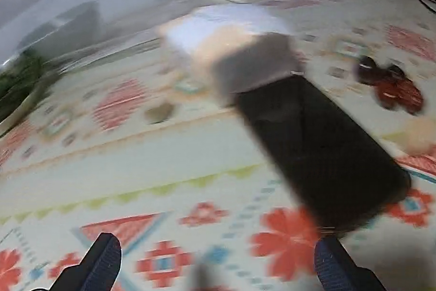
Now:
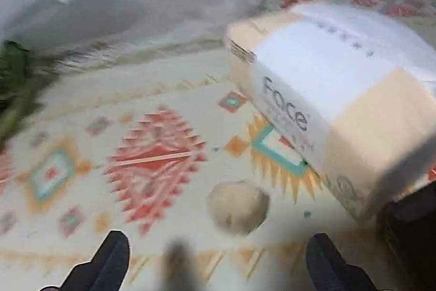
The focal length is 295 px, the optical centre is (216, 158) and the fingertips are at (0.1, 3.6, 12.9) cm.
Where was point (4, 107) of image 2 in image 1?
[25, 93]
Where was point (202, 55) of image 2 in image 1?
[153, 51]
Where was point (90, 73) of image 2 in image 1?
[84, 70]
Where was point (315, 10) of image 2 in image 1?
[204, 10]
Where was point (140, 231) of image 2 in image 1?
[109, 133]
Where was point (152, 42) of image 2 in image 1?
[123, 46]
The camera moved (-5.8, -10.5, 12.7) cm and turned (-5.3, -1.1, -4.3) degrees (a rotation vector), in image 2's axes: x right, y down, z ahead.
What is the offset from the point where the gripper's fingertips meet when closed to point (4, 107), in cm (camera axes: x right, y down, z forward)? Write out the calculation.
Same point in image 1: (25, 93)
Lens distortion: too large to triangulate
Depth by eye ≈ 24.4 cm
Right of the camera ≈ -21.9 cm
Down from the camera ≈ -5.2 cm
Offset = (right, down, depth) - fingertips = (-21.9, -5.2, 24.4) - (0.1, 3.6, 12.9) = (-22.0, -8.8, 11.5) cm
Between the fingers? no
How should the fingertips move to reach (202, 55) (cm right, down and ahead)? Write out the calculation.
Same point in image 1: (153, 51)
Lens distortion: too large to triangulate
Depth by eye ≈ 27.0 cm
Right of the camera ≈ -1.4 cm
Down from the camera ≈ -9.8 cm
Offset = (right, down, depth) - fingertips = (-1.4, -9.8, 27.0) - (0.1, 3.6, 12.9) = (-1.5, -13.4, 14.1) cm
Between the fingers? no
